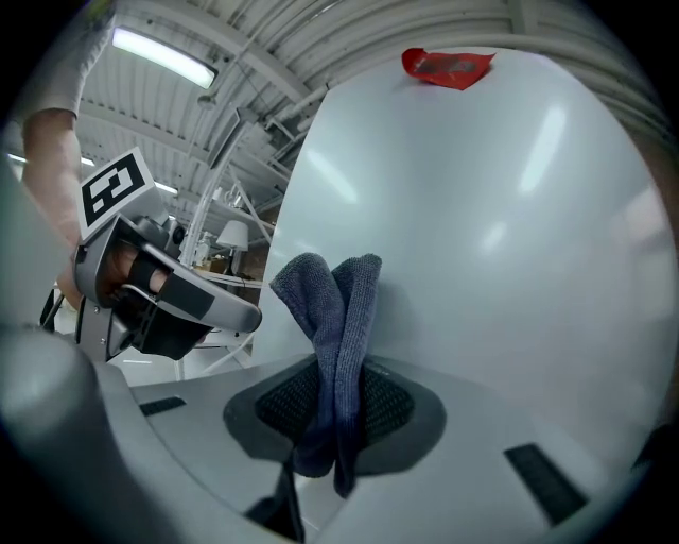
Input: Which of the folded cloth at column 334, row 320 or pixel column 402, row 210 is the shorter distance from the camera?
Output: The folded cloth at column 334, row 320.
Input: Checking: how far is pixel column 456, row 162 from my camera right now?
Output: 9.9 centimeters.
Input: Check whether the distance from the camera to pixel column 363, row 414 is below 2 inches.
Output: No.
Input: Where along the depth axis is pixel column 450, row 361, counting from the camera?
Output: 8.4 centimeters.
